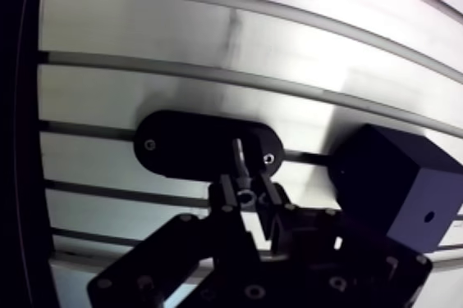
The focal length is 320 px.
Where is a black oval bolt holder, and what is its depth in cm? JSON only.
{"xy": [222, 151], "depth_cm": 21.1}
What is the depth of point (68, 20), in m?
0.176
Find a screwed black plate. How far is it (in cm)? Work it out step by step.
Location: (181, 140)
Edges: (134, 139), (283, 157)
Span in pixels = sqrt((283 - 134)^2 + (157 - 139)^2) = 150 px
Actual span ≈ 10.4 cm
Distance = focal length * actual span / span in pixels = 320 * 10.4 / 150 = 22.2 cm
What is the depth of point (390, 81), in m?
0.199
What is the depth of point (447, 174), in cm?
15.7
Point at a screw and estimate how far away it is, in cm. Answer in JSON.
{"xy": [149, 143], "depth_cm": 20.8}
